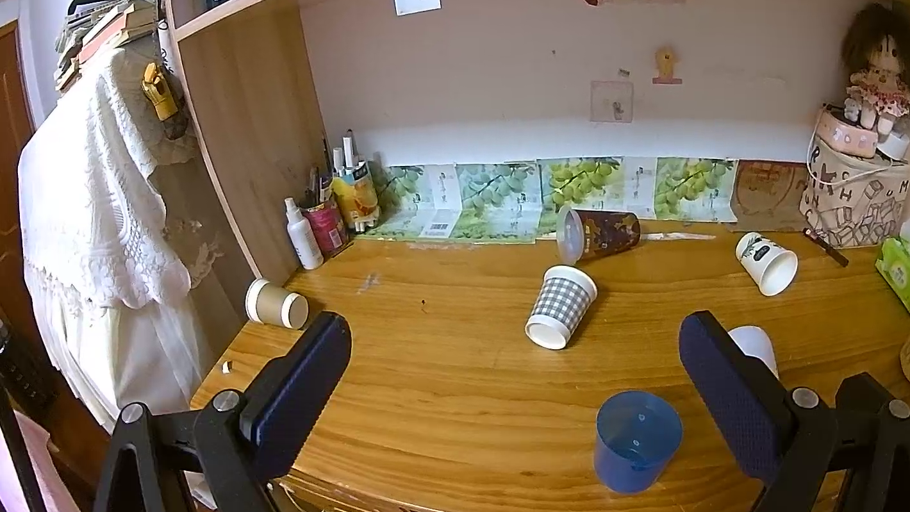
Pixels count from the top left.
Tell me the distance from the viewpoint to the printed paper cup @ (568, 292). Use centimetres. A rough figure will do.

The depth is 45 cm.

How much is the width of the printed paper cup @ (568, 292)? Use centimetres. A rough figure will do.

Around 6 cm across.

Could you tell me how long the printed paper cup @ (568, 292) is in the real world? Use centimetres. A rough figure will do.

My estimate is 10 cm.

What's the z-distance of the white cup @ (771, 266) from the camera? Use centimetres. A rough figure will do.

Close to 45 cm.

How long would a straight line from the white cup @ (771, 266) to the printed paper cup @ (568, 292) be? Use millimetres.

approx 288 mm

